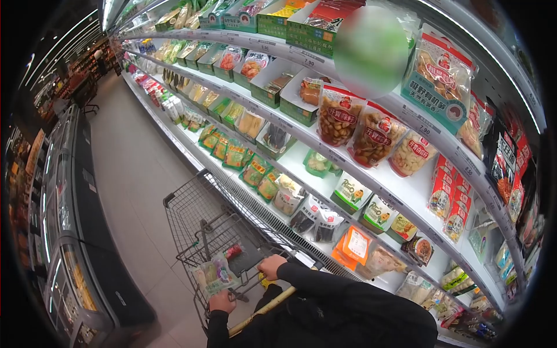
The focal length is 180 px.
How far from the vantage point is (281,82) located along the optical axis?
0.661m

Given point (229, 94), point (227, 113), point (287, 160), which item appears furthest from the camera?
point (227, 113)

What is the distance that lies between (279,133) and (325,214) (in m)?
0.495

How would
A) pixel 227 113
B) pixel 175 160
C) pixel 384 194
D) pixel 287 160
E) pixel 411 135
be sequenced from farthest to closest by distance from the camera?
pixel 175 160 > pixel 227 113 > pixel 287 160 > pixel 384 194 > pixel 411 135

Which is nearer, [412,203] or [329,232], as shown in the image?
[412,203]

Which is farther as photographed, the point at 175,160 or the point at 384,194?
the point at 175,160

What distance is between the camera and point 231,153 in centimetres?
124.0

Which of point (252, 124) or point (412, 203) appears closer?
point (412, 203)

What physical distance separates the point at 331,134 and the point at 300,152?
0.389 m

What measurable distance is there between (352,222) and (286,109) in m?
0.576

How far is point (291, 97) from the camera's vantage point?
630 millimetres

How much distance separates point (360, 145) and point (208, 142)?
1.170 meters

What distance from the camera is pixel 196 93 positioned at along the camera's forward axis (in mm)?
1099

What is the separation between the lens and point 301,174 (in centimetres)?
84.9

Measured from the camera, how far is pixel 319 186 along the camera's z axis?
0.825 m

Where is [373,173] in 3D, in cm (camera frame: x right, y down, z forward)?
(29.5, -0.2, 51.1)

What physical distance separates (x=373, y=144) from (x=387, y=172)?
14.2 cm

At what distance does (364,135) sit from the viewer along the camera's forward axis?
1.497 feet

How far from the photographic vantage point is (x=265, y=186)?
1.131 m

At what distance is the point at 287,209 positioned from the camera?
1.048 m

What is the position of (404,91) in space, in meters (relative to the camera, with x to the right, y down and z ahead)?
(0.256, -0.169, 0.269)

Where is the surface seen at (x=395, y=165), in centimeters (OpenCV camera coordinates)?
(38.7, -2.6, 50.5)

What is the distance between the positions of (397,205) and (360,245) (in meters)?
0.490
